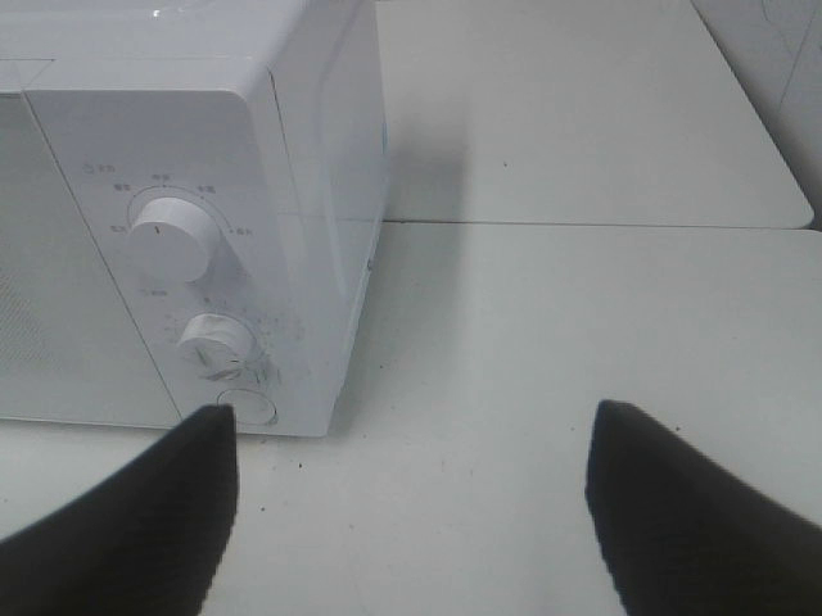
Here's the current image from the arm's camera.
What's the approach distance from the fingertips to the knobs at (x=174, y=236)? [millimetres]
Roughly 172 millimetres.
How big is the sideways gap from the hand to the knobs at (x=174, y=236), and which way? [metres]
0.100 metres left.
